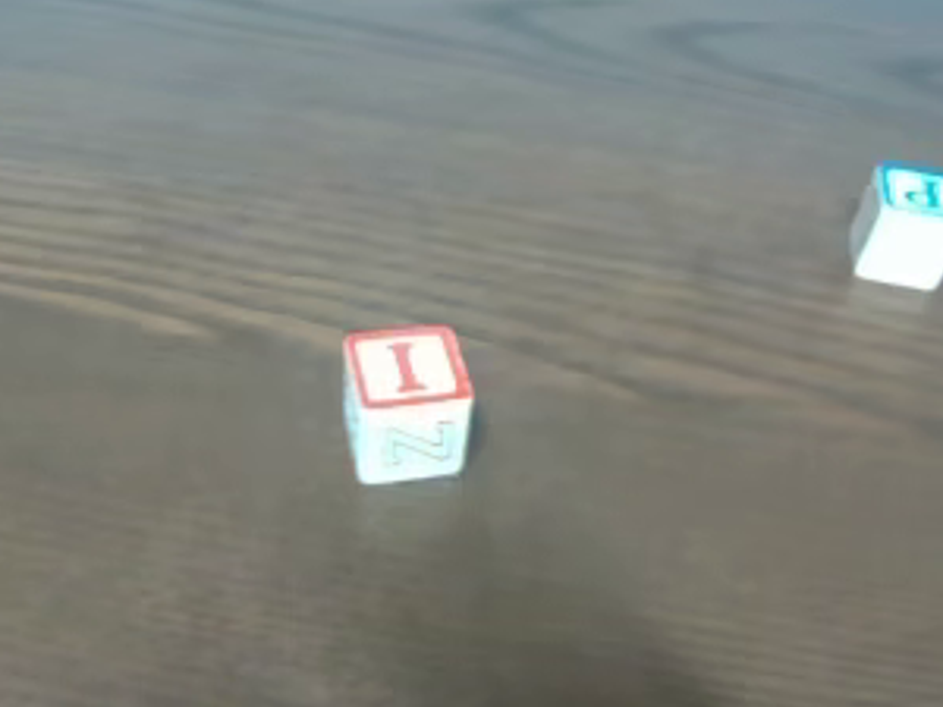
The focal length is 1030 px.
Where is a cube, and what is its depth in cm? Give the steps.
Pixel: (403, 359)
Opposite edges: (408, 328), (408, 479)
Size in the image = 479 − 328 = 151 px
Real size ≈ 4.1 cm
Depth = focal length × real size ÷ size in the image = 1030 × 4.1 ÷ 151 = 28.0 cm
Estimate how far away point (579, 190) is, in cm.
39.0
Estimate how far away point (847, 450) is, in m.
0.31
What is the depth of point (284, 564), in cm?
26.4
